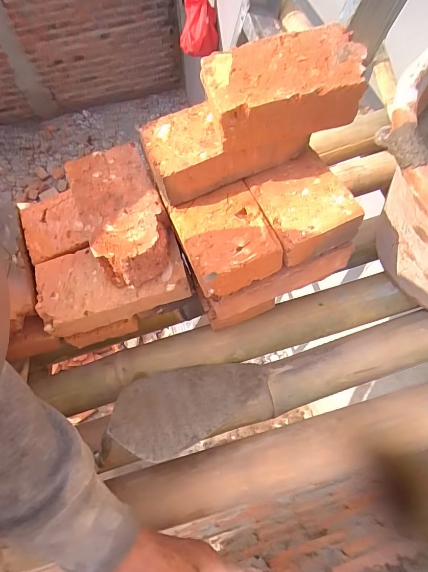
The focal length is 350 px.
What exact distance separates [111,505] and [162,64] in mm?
2712

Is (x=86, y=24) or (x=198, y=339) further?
(x=86, y=24)

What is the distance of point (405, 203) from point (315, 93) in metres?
0.128

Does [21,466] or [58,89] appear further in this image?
[58,89]

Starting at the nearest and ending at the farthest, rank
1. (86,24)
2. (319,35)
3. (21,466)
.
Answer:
(21,466)
(319,35)
(86,24)

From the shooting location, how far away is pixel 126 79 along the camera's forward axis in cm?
230.2

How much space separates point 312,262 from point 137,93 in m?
2.595

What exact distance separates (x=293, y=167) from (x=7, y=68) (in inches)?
92.69

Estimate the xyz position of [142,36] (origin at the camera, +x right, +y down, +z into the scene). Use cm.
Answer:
(-42.2, -147.7, 204.9)

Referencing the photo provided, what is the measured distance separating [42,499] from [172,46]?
8.522ft

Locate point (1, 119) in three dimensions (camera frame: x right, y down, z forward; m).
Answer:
(-1.420, -1.109, 2.309)

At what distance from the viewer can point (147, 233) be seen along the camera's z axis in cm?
32.8

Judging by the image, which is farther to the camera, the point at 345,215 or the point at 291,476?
the point at 291,476

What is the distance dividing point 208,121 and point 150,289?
17.2 cm

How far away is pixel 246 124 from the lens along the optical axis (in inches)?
11.09

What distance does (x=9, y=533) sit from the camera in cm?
26.0

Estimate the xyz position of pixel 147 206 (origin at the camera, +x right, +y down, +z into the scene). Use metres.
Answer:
(-0.065, -0.078, 0.338)

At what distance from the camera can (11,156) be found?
2.406 meters

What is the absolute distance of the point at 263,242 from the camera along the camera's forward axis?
311 mm

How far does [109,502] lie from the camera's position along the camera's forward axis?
295 mm

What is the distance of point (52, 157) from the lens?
7.978ft

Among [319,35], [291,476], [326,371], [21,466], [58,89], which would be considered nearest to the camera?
[21,466]

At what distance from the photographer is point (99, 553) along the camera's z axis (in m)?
0.279
